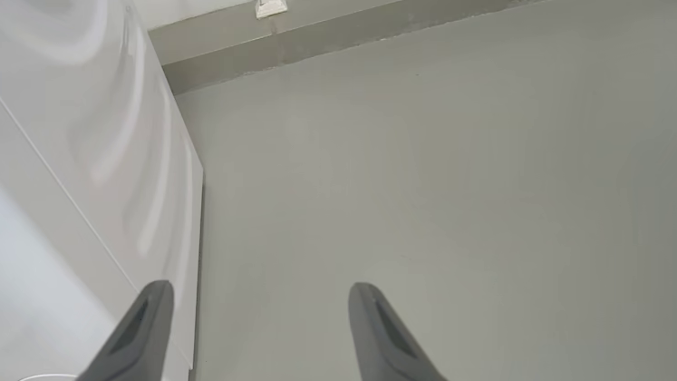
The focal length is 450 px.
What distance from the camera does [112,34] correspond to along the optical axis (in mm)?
426

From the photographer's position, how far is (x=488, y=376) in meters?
0.418

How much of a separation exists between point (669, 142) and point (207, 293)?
1.942 ft

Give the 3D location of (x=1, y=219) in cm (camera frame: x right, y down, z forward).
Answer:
(-19.7, 1.6, 22.4)

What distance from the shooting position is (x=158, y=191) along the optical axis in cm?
46.0

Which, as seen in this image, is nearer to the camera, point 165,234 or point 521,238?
point 165,234

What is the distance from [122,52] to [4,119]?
0.240 m

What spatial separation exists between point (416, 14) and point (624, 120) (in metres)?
0.464

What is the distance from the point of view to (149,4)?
3.075ft

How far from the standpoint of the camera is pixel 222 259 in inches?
22.28

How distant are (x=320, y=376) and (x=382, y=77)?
1.927 feet

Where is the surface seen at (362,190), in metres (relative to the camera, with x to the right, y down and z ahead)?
(0.028, 0.001, 0.635)

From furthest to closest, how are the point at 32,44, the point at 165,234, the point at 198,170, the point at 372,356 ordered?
the point at 198,170
the point at 165,234
the point at 32,44
the point at 372,356

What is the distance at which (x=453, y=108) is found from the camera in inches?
29.62

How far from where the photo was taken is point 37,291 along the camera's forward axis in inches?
10.46

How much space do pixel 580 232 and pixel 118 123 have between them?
0.495 meters

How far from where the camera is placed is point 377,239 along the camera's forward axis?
0.563 metres

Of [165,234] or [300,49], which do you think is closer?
[165,234]

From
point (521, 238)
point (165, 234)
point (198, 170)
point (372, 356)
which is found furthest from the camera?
point (198, 170)

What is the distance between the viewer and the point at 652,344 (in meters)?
0.427

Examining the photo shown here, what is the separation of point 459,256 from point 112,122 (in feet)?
1.290

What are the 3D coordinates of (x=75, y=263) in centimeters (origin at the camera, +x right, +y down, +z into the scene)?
(-17.8, 4.9, 27.0)

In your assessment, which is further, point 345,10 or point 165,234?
point 345,10
